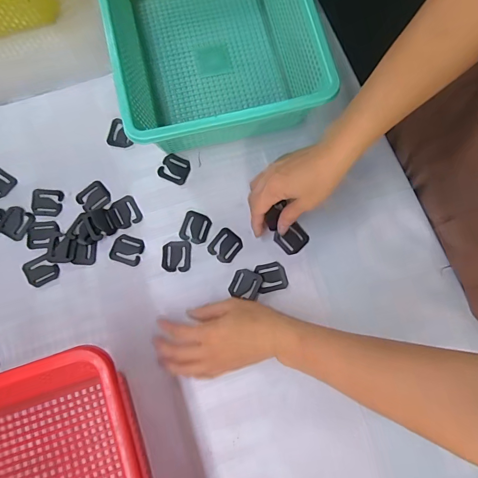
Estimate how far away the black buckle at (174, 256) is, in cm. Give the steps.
Edge pixels: (175, 241), (175, 271)
True size ≈ 3.9 cm
Size in pixels = 271 - 241 = 30 px
Focal length ≈ 370 px
Distance from the camera = focal length · true size / size in pixels = 370 · 3.9 / 30 = 48.1 cm
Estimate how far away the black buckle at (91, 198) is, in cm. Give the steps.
Edge pixels: (82, 208), (107, 188)
True size ≈ 4.0 cm
Size in pixels = √((107 - 82)² + (208 - 188)²) = 32 px
Distance from the camera = focal length · true size / size in pixels = 370 · 4.0 / 32 = 46.2 cm
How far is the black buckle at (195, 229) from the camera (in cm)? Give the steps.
Edge pixels: (202, 214), (192, 242)
True size ≈ 3.9 cm
Size in pixels = √((202 - 192)² + (242 - 214)²) = 30 px
Distance from the camera = focal length · true size / size in pixels = 370 · 3.9 / 30 = 48.1 cm
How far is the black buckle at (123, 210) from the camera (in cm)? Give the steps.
Edge pixels: (111, 221), (138, 207)
True size ≈ 4.0 cm
Size in pixels = √((138 - 111)² + (221 - 207)²) = 30 px
Distance from the camera = focal length · true size / size in pixels = 370 · 4.0 / 30 = 49.3 cm
